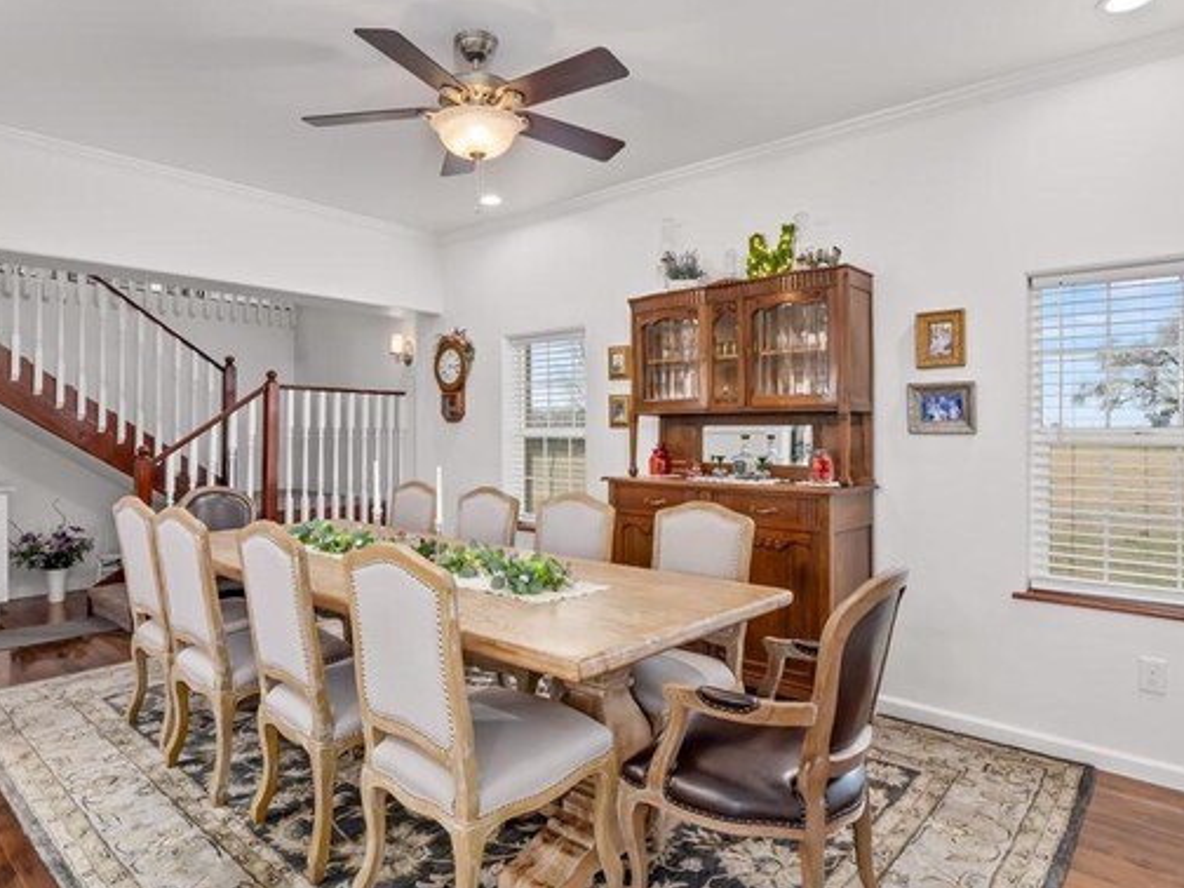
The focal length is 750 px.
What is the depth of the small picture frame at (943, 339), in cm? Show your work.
Endpoints: (940, 310), (940, 368)
Physical size: about 27.3 cm
Apparent size = 368 - 310 = 58 px
Distance = focal length * physical size / apparent size = 750 * 27.3 / 58 = 353.0 cm
